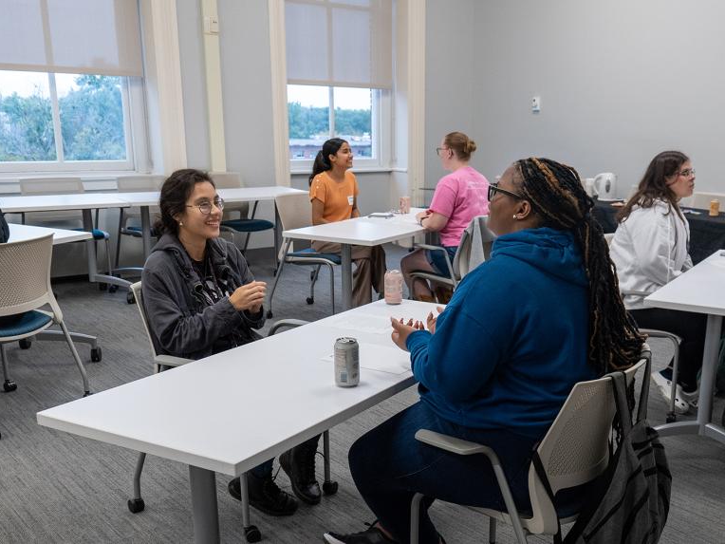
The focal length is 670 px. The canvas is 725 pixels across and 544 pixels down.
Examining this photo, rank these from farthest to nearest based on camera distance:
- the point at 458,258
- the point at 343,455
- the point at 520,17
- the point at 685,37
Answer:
the point at 520,17 → the point at 685,37 → the point at 458,258 → the point at 343,455

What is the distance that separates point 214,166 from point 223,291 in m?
4.26

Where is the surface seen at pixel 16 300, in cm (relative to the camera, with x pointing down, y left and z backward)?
(13, 156, -301)

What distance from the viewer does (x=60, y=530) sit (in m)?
2.20

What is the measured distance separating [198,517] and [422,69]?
21.6 ft

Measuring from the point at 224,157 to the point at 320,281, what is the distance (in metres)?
1.60

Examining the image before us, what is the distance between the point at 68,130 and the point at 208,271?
4.38 meters

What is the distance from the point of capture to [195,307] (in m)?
2.19

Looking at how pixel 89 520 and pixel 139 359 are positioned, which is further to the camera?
pixel 139 359

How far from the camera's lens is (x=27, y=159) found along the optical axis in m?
5.82

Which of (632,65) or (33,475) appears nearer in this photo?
(33,475)

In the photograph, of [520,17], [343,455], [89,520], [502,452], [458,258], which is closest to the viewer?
[502,452]

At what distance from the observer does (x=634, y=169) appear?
6238mm

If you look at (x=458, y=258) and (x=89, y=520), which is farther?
(x=458, y=258)

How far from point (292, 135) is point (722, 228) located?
419 cm

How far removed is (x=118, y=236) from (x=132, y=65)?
1.56 metres

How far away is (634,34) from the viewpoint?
605cm

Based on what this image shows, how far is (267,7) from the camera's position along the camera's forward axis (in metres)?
6.35

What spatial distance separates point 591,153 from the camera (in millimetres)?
6580

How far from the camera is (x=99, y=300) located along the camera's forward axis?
17.2 ft

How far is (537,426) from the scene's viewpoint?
4.75 feet

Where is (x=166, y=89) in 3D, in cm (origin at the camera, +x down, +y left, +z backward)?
(-163, 175, -598)

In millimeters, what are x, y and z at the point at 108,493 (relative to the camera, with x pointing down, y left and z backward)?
(802, 921, -2426)
